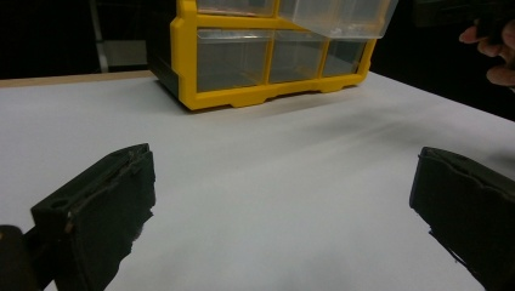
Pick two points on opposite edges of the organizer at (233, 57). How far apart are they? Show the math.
Actual size ≈ 41.1 cm
Edges: (147, 55), (371, 55)
Apparent size = 371 - 147 = 224 px
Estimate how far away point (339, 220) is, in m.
0.22
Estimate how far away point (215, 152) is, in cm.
28.5
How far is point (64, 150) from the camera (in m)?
0.25
